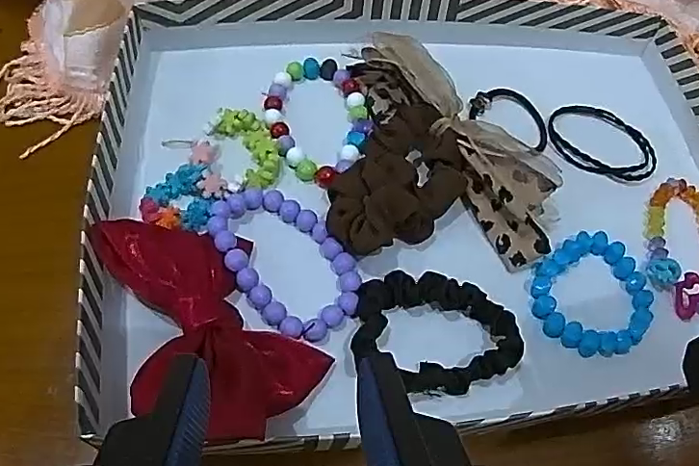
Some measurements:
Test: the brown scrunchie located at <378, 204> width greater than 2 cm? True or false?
True
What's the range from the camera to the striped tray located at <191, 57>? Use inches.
Roughly 12.9 in
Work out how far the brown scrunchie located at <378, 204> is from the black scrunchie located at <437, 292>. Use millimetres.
Roughly 45 mm
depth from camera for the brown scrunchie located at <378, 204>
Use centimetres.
Roughly 25.0 cm
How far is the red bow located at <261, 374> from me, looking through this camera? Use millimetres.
Roughly 209 mm
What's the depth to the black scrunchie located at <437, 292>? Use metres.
Roughly 0.239 m
